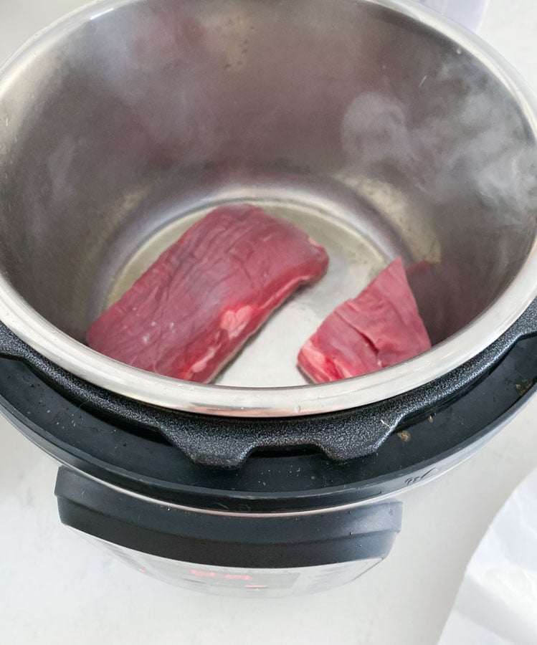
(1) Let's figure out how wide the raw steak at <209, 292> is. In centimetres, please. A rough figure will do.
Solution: 7 cm
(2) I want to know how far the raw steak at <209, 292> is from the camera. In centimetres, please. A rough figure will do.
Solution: 49 cm
